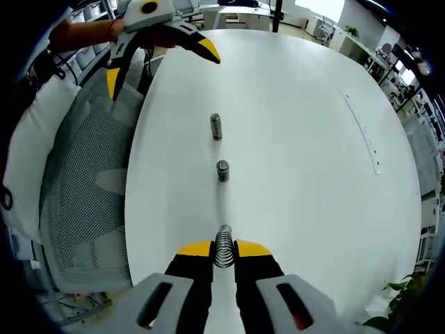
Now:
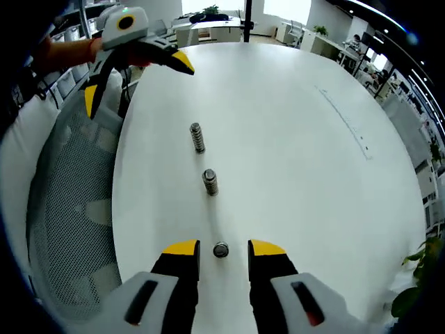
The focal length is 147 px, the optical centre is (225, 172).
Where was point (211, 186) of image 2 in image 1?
[223, 175]
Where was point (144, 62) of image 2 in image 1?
[168, 45]
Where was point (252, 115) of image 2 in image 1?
[271, 110]
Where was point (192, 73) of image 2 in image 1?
[218, 62]
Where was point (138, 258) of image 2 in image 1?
[146, 231]
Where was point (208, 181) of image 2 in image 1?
[221, 171]
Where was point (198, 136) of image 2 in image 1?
[217, 126]
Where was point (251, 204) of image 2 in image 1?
[257, 196]
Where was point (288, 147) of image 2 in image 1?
[301, 147]
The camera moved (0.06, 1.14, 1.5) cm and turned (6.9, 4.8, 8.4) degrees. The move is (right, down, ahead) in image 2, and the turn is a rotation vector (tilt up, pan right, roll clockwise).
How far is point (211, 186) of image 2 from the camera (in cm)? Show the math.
Same point in image 1: (223, 175)
Lens distortion: small
Corrected for the turn = (223, 175) rotated by (-6.9, -4.8, -8.4) degrees = (212, 194)
Shift in y = 194 - 186 = 8 px, too small to triangulate
Depth by eye ~ 17.1 cm
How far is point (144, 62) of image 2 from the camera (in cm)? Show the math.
Same point in image 1: (168, 45)
Lens distortion: too large to triangulate
Depth by eye ~ 17.0 cm
